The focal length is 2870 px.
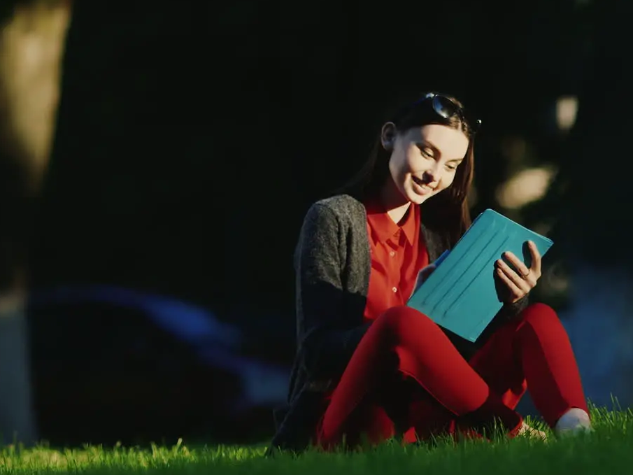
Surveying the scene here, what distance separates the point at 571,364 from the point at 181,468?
1428 millimetres

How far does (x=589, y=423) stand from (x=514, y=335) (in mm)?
408

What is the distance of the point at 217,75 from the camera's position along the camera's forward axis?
25.3 m

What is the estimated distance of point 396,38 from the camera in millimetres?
23935

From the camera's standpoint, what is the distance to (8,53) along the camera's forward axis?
20062mm

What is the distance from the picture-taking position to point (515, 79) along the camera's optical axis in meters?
24.2

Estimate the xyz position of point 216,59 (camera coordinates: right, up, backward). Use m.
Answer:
(-0.87, 1.55, -24.99)

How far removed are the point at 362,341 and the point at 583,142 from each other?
28.2 feet

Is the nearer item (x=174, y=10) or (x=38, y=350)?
(x=174, y=10)

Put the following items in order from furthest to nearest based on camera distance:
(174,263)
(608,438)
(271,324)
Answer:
(174,263), (271,324), (608,438)

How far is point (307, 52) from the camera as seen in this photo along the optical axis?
24113 mm

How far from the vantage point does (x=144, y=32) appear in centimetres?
2517

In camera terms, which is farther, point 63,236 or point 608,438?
point 63,236

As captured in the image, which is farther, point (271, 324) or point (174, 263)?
point (174, 263)

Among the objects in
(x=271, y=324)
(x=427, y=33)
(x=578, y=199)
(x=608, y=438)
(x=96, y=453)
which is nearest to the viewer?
(x=608, y=438)

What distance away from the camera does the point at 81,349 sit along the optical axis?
3017 centimetres

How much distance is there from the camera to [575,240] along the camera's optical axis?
60.0ft

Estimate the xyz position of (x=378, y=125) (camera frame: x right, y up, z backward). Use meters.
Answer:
(0.53, 0.96, -24.53)

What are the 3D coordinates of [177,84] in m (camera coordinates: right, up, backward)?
(-1.25, 1.38, -25.84)

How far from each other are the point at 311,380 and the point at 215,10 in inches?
548

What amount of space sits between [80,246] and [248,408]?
34.2 ft

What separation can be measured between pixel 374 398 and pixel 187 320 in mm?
19199

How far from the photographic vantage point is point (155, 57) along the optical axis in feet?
84.1
